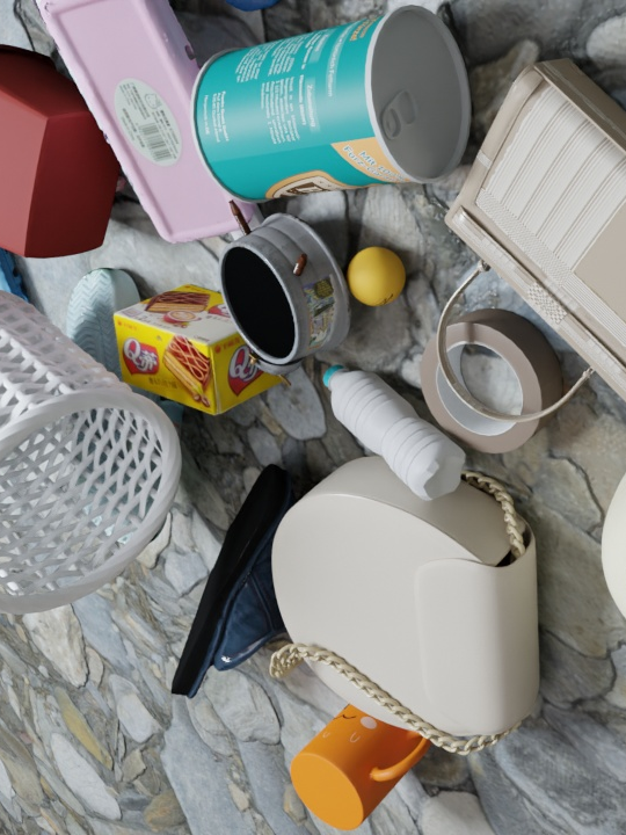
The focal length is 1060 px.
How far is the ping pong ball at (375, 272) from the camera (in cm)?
72.8
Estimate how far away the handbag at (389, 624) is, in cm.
80.4
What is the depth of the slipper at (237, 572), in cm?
92.2
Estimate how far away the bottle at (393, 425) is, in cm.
76.2
